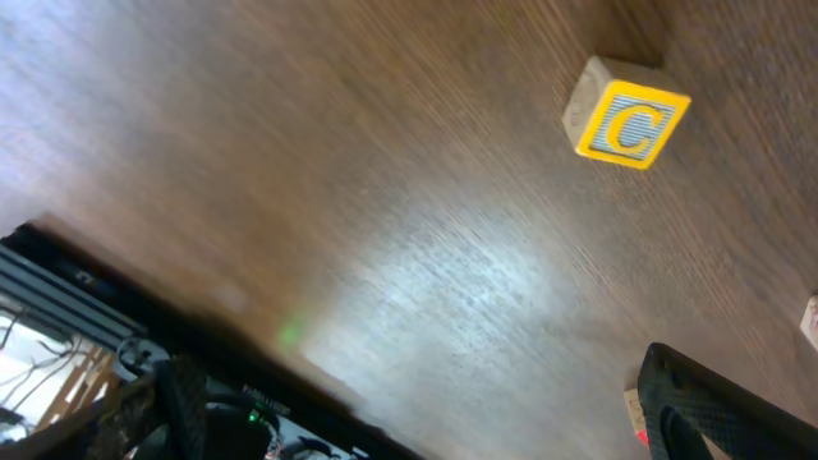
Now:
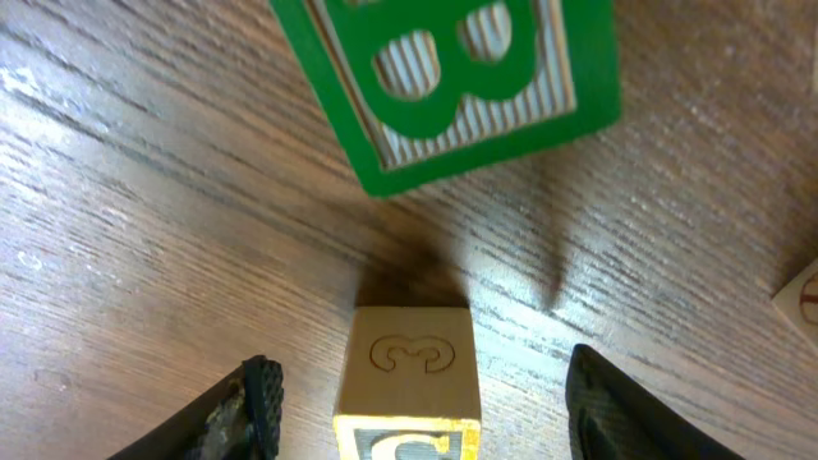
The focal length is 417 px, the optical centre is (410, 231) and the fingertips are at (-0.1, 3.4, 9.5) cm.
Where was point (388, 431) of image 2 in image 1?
[632, 102]
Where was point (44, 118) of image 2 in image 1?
out of view
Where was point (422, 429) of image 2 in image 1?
[653, 102]
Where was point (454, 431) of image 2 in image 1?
[671, 106]
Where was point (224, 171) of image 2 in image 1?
out of view
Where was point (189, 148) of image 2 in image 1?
out of view
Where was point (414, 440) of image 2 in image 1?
[642, 111]
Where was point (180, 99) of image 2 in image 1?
out of view
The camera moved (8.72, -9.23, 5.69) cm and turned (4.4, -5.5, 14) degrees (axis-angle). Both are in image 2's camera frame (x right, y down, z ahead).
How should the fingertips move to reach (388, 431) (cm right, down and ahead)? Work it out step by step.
Same point in image 1: (632, 102)
Lens distortion: small
Without the rotation = (632, 102) rotated by (-4.4, 5.5, -14) degrees = (643, 75)
Parallax in y = 75 - 431 = -356 px
Pixels from centre = 75 - 231 = -156 px
Depth = (focal length * move down - pixels from centre * move ahead) / parallax = (417 * (-9.23) - (-156) * 5.69) / (-356) = (-3848.91 - (-887.64)) / (-356) = -2961.27 / (-356) = 8.3 cm
Right of the camera = (x - centre x) * depth / focal length = (388 - 410) * 8.3 / 417 = -0.4 cm
Down from the camera = (y - centre y) * depth / focal length = (431 - 231) * 8.3 / 417 = 4.0 cm
Offset = (right, down, depth) - fingertips = (-0.4, 4.0, 8.3) - (-0.1, 3.4, 9.5) = (-0.3, 0.6, -1.2) cm
Between the fingers? yes
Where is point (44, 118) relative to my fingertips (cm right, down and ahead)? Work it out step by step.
Same point in image 1: out of view, so can't triangulate
Estimated depth ~ 7.9 cm
Right of the camera = (x - centre x) * depth / focal length = (44 - 410) * 7.9 / 417 = -6.9 cm
Down from the camera = (y - centre y) * depth / focal length = (118 - 231) * 7.9 / 417 = -2.1 cm
Offset = (right, down, depth) - fingertips = (-6.9, -2.1, 7.9) - (-0.1, 3.4, 9.5) = (-6.8, -5.5, -1.6) cm
Between the fingers? no
